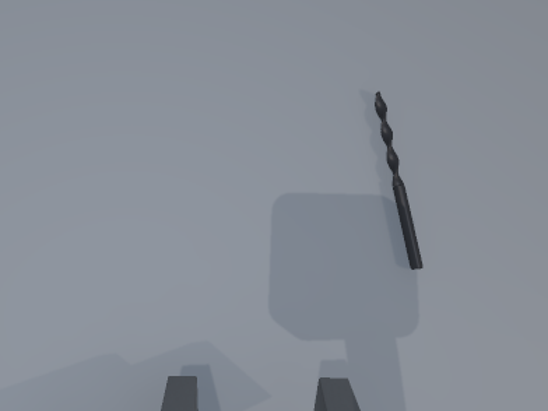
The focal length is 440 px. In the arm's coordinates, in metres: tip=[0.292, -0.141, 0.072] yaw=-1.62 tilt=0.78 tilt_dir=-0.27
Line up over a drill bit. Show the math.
Drill bit: pixel (399, 189)
Spot straight below the gripper: (245, 388)
Offset right in the image: about 0.055 m
Offset up in the image: about 0.062 m
Image right, in the arm's axes = (cos(yaw), sin(yaw)) = (cos(-1.62), sin(-1.62)) = (-0.049, -0.999)
Image up, in the arm's axes = (-sin(yaw), cos(yaw)) = (0.999, -0.049)
Move = offset right * image right + offset up * image up = 0.055 * (-0.049, -0.999) + 0.062 * (0.999, -0.049) = (0.059, -0.058) m
Goal = tip + move = (0.292, -0.141) + (0.059, -0.058) = (0.351, -0.199) m
Distance to move = sqrt(0.059^2 + (-0.058)^2) = 0.083 m
Lined up already (within 0.02 m)? 0.083 >= 0.02, so no
